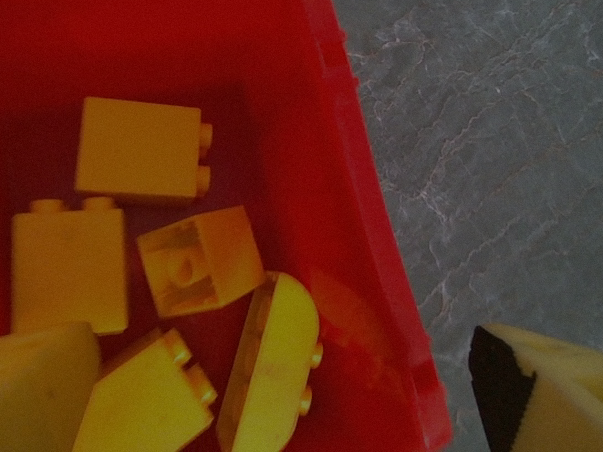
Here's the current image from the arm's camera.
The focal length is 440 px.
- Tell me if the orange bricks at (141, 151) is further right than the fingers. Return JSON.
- {"answer": false}
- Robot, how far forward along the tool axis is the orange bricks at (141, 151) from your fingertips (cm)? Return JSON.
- {"answer_cm": 6.4}
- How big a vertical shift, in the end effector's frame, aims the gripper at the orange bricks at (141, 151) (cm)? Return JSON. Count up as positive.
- {"up_cm": 2.1}
